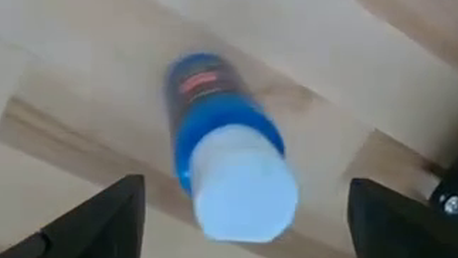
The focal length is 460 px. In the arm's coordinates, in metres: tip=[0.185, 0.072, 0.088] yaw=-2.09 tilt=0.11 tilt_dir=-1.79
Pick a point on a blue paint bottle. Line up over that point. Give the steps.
Blue paint bottle: at (226, 149)
Spot straight below the gripper: (246, 186)
Offset right in the image ≈ -0.004 m
Offset up in the image ≈ 0.007 m
Image right, in the arm's axes = (cos(yaw), sin(yaw)) = (cos(-2.09), sin(-2.09)) = (-0.496, -0.868)
Image up, in the arm's axes = (-sin(yaw), cos(yaw)) = (0.868, -0.496)
Move = offset right × image right + offset up × image up = -0.004 × (-0.496, -0.868) + 0.007 × (0.868, -0.496) = (0.008, 0.000) m
New position = tip + move = (0.185, 0.072) + (0.008, 0.000) = (0.193, 0.072) m
Distance to move = √(0.008² + 0.000²) = 0.008 m
Lined up before the move (within 0.02 m)? 0.008 < 0.02, so yes
